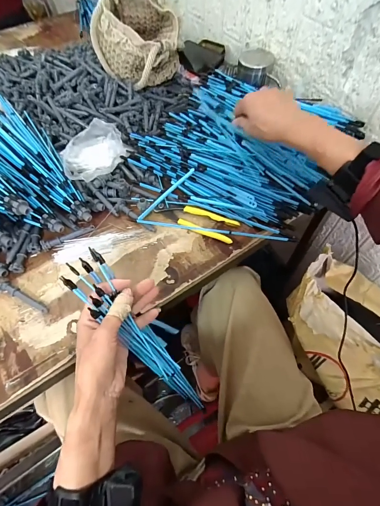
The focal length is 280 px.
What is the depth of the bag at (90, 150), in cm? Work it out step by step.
Edge pixels: (67, 177), (119, 130)
Actual size parallel to the image plane ≈ 13.9 cm
Size in the image = √((119 - 67)² + (177 - 130)²) = 70 px
Depth = focal length · actual size / size in the image = 280 · 13.9 / 70 = 55.6 cm
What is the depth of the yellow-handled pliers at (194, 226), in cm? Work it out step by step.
Edge pixels: (161, 212), (230, 237)
Actual size parallel to the image plane ≈ 14.0 cm
Size in the image = √((230 - 161)² + (237 - 212)²) = 73 px
Depth = focal length · actual size / size in the image = 280 · 14.0 / 73 = 53.7 cm
